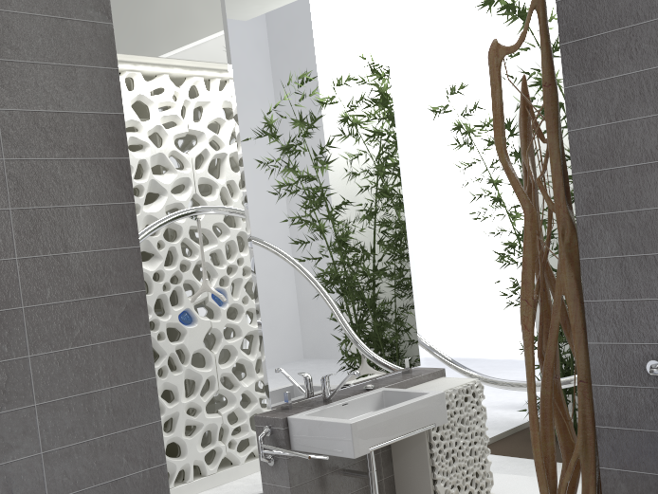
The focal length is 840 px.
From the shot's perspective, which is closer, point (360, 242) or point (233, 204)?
point (360, 242)

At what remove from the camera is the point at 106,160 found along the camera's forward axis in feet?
8.17

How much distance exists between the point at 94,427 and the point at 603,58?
1.84 meters

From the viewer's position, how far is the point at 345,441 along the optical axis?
3457 millimetres

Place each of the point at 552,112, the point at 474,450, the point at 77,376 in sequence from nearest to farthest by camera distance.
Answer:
the point at 77,376 → the point at 552,112 → the point at 474,450

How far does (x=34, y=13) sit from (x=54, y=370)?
99cm

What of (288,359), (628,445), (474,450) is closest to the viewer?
(628,445)

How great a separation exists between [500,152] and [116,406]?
58.7 inches

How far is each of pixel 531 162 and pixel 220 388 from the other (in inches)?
156

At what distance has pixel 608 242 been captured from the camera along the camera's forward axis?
8.40 feet

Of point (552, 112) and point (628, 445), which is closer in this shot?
point (628, 445)

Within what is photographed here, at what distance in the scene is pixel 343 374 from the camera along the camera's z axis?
4159 mm

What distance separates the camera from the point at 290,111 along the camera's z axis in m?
4.03

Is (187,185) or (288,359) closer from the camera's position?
(288,359)

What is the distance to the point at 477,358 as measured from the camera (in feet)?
36.1

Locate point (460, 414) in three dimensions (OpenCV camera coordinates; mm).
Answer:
(657, 840, 4167)

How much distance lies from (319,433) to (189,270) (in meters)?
2.96

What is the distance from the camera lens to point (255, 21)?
3918 mm

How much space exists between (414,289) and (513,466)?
5.83 meters

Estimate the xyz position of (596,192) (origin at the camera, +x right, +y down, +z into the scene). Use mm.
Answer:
(820, -168, 2574)

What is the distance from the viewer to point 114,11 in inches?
218

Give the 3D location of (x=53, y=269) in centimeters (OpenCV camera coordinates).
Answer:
(-77, 6, 234)

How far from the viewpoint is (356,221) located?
430 centimetres
